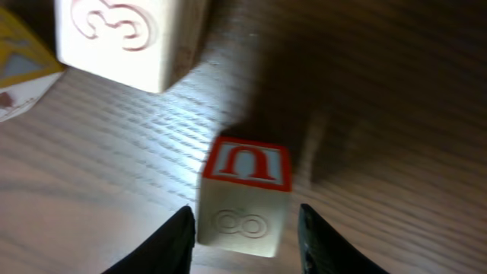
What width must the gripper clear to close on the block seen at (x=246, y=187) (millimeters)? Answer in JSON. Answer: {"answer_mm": 28}
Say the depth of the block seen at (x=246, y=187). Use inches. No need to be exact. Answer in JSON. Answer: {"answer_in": 3}
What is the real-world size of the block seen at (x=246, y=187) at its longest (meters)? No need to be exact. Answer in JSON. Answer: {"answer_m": 0.04}
